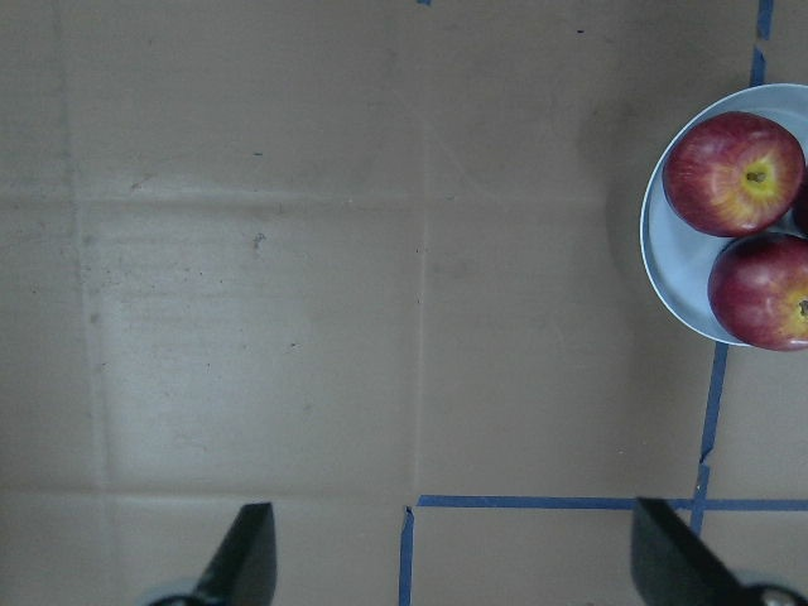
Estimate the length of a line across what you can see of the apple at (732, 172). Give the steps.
Real size ~ 7.5 cm
Edges: (706, 232), (758, 116)
Apparent size = sqrt((758 - 706)**2 + (232 - 116)**2) = 127 px
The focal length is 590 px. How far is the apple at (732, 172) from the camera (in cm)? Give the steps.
Distance = focal length * real size / apparent size = 590 * 7.5 / 127 = 34.8 cm
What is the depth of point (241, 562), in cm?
11.9
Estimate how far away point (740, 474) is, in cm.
47.2
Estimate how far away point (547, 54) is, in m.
0.405
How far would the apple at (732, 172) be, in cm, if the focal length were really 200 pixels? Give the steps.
Distance = focal length * real size / apparent size = 200 * 7.5 / 127 = 11.8 cm
